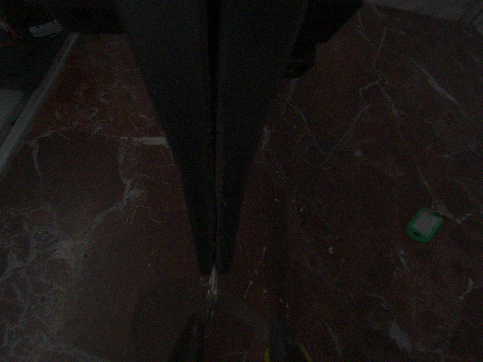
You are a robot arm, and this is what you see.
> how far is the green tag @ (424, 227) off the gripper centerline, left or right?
right: 19.4 cm
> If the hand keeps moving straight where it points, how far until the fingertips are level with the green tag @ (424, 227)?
around 14.9 cm
